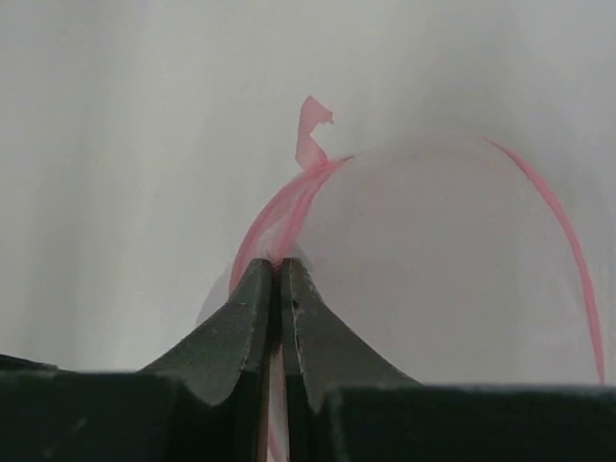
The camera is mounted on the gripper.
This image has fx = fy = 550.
[INFO] farther from lens, point (465,321) or point (201,218): point (201,218)
[INFO] spatial distance point (17,277) to point (578,203): 51.0 cm
[INFO] farther object (point (495,297) | point (125,36)): point (125,36)
[INFO] deeper of point (363,295) and point (578,203): point (363,295)
[INFO] d(point (363,295), point (201,218)): 14.7 cm
[INFO] sensor-to-point (17,277) distance: 54.6 cm
[INFO] point (495,297) / point (125,36) distance: 38.3 cm
